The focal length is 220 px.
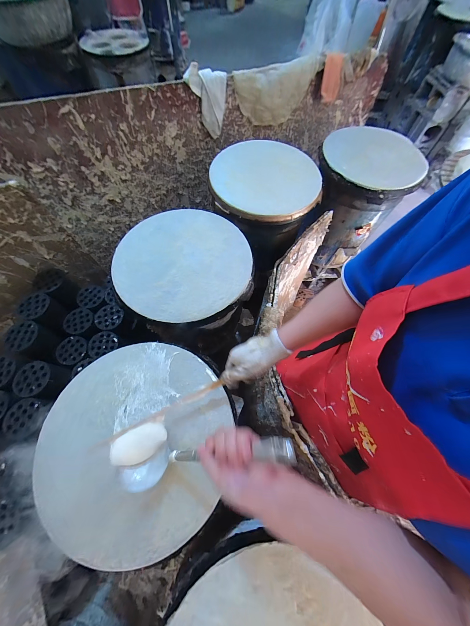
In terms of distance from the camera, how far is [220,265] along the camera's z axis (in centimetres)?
61.6

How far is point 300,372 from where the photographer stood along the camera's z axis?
0.547 meters

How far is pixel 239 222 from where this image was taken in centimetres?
75.1

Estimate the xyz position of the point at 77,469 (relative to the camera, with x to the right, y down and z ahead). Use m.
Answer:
(-0.294, 0.291, 0.409)

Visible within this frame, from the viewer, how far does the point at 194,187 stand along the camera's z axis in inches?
43.61

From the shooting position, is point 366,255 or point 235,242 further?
point 235,242

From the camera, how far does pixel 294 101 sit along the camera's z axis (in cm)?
92.8

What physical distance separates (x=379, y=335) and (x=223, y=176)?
29.73 inches

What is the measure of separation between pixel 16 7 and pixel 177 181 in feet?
3.533

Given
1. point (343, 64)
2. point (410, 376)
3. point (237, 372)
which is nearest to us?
point (410, 376)

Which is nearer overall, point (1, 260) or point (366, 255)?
point (366, 255)

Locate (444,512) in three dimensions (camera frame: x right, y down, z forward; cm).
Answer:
(17.9, 17.1, 18.8)

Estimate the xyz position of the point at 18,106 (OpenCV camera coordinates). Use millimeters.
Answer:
(-664, -634, 674)

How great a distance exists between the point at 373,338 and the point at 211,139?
1.062 m

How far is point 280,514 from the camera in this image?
0.239m

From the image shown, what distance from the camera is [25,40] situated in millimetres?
1116

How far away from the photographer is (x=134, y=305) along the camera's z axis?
1.827 ft

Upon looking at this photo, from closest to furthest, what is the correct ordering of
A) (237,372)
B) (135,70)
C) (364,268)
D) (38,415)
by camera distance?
(364,268) → (237,372) → (38,415) → (135,70)

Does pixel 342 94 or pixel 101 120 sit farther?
pixel 342 94

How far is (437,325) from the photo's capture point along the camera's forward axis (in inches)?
8.08

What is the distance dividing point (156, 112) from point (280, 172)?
49.6 centimetres

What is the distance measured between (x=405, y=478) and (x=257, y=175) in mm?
928

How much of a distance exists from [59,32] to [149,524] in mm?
2261
